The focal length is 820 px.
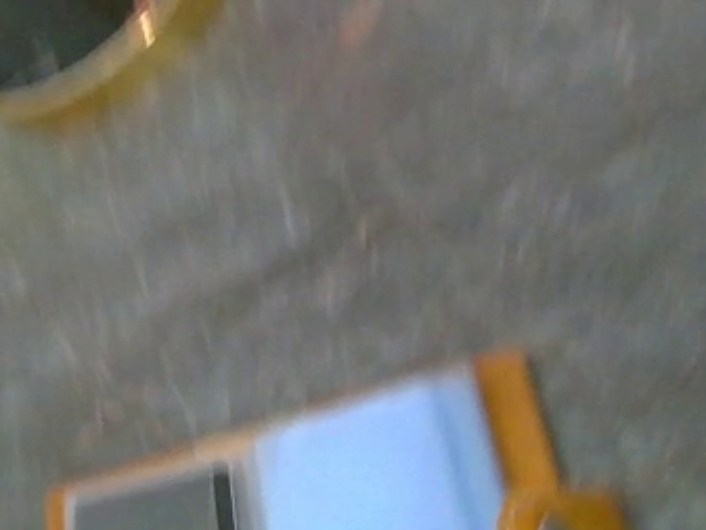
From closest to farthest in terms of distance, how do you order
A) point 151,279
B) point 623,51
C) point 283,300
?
1. point 623,51
2. point 283,300
3. point 151,279

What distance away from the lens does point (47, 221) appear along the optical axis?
0.30 metres

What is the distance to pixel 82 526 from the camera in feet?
0.79

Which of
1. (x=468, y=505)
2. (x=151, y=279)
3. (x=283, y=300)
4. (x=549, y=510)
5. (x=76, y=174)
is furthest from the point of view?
(x=76, y=174)

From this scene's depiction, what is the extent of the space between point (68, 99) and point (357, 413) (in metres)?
0.16

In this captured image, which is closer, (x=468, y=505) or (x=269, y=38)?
(x=468, y=505)

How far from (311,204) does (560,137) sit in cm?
7.7

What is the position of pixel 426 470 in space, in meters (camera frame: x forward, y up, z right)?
(0.200, -0.050, 0.018)

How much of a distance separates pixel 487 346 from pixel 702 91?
8.5cm

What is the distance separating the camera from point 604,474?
19.2cm

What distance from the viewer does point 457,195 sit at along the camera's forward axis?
231 mm

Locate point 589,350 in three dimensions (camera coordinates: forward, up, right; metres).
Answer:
(0.203, -0.021, 0.058)

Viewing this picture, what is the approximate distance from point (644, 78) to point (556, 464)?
0.10 m

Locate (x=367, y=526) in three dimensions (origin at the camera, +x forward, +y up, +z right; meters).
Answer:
(0.203, -0.065, 0.004)

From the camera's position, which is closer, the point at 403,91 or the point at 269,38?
the point at 403,91

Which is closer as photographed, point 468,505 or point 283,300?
point 468,505

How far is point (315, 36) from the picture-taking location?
0.27 metres

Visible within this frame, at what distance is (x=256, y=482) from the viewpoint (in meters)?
0.22

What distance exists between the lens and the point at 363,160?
0.25 m

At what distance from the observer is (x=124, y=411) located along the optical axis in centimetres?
26.0

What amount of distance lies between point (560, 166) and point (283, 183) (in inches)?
3.40

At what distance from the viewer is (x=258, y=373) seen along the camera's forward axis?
0.24m
